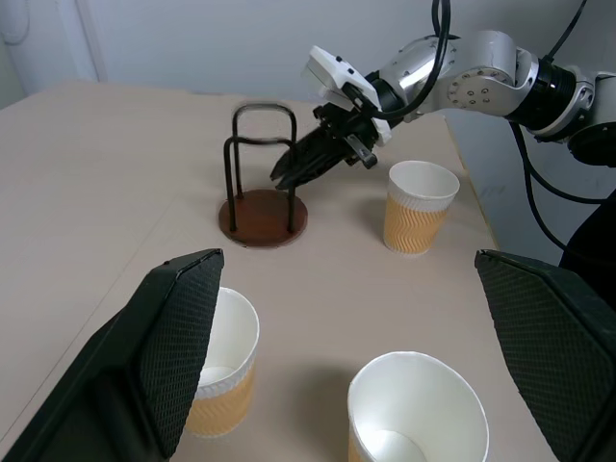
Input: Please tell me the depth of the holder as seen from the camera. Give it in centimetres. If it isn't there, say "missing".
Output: The depth is 45.1 cm.
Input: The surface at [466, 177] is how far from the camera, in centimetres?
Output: I'd say 54.9 cm.
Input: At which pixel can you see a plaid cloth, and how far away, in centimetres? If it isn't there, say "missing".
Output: missing
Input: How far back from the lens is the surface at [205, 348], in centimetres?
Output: I'd estimate 9.1 cm.
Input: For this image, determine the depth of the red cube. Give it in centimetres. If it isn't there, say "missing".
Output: missing
